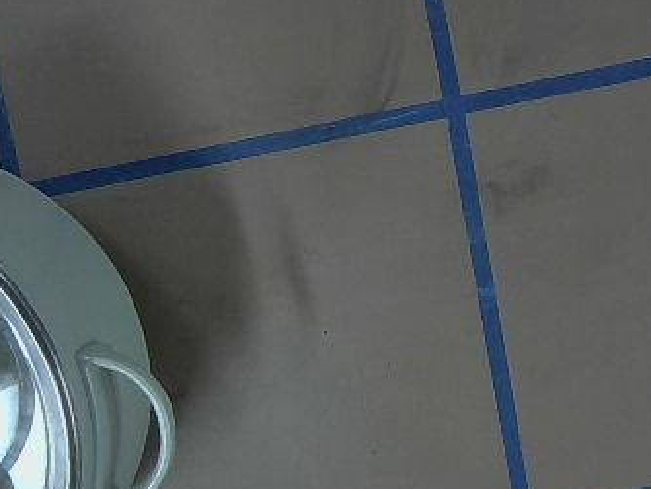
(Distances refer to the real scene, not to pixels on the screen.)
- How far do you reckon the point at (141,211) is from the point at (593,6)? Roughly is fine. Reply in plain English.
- Roughly 10 in.
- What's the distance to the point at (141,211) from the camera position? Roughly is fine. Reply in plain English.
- About 20 in.
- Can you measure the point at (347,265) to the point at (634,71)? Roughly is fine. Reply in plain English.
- Roughly 7 in.
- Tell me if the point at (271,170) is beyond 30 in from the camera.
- no
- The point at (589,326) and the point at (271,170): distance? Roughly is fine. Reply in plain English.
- About 8 in.
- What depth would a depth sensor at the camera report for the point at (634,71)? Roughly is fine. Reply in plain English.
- Depth: 19 in.
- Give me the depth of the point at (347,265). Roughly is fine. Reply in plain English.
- Roughly 20 in from the viewpoint.
